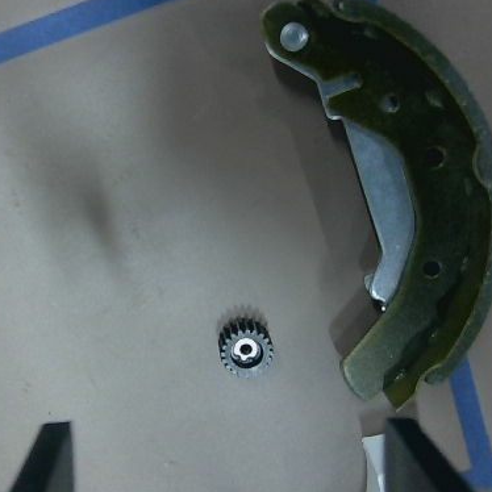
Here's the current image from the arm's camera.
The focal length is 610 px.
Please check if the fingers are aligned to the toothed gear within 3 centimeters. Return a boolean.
True
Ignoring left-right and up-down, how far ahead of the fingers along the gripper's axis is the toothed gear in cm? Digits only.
9.1
